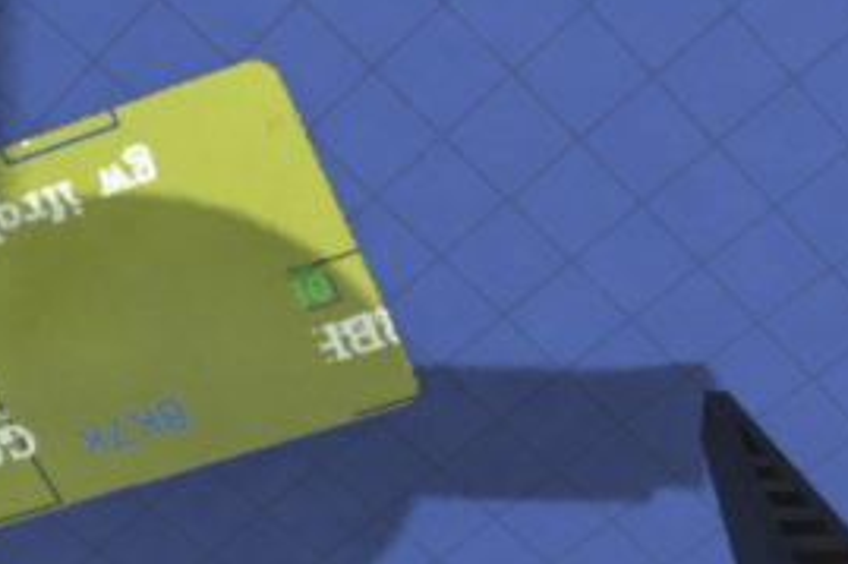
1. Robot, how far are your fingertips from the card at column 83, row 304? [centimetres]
3.8
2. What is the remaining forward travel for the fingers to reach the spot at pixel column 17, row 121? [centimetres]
1.0
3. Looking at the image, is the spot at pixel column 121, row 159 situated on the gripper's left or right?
left
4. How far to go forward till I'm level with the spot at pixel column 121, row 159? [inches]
0.4
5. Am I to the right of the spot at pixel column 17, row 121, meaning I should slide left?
yep
